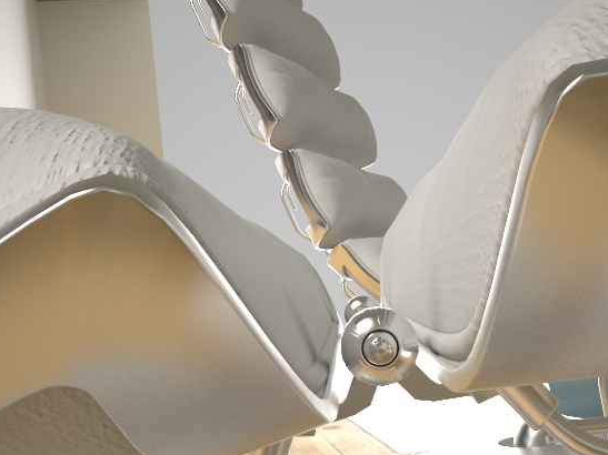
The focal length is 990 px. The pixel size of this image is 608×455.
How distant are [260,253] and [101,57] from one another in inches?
270

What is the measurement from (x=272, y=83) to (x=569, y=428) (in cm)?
114

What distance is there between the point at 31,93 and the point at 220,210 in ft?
19.9

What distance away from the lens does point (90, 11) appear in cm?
687

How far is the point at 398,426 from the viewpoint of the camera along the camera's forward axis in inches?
86.4

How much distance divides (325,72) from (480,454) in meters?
0.73

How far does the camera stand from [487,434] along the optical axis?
1.96 metres

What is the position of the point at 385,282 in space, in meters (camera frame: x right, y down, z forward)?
(0.05, 0.03, 0.59)

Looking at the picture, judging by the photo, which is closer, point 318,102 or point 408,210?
point 408,210

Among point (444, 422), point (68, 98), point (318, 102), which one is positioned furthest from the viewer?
point (68, 98)

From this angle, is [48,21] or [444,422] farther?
[48,21]

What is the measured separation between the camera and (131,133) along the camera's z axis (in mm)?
6843

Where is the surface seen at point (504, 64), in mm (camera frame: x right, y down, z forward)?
(48, -39, 235)

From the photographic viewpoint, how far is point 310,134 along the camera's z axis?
4.78ft

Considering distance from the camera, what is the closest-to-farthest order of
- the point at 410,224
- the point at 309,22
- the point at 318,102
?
the point at 410,224 → the point at 318,102 → the point at 309,22

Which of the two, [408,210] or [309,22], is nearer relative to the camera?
[408,210]

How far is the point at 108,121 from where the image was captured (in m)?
6.83

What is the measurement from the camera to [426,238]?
0.94ft

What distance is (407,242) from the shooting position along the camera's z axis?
0.38m

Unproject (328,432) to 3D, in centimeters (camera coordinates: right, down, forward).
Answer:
(6, 47, 223)

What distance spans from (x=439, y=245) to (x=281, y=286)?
42mm

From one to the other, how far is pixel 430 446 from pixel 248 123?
0.80 m

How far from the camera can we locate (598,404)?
221 cm
